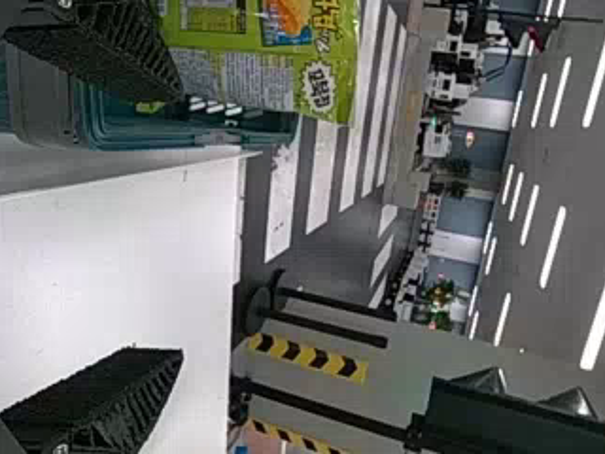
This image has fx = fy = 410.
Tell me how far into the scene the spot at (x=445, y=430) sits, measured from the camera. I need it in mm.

Roughly 1615 millimetres from the viewpoint.

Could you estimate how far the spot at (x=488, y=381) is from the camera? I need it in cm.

Roughly 174 centimetres from the viewpoint.

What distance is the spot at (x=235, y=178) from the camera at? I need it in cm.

Looks like 70 centimetres.

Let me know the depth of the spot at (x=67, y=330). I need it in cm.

Its depth is about 45 centimetres.

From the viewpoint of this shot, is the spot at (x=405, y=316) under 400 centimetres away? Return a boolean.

false

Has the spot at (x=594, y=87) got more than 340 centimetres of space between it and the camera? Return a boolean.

true

